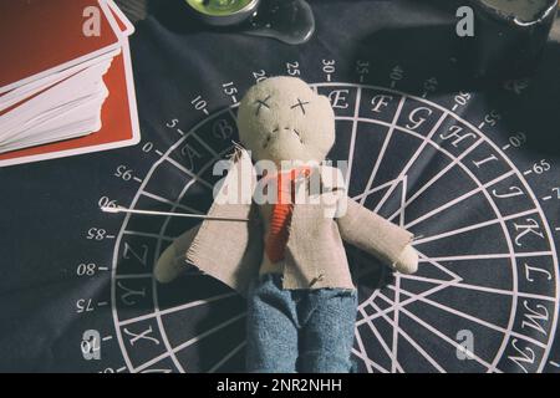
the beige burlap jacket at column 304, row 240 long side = 119 mm
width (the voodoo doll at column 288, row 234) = 127 mm
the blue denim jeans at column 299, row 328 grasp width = 54 mm
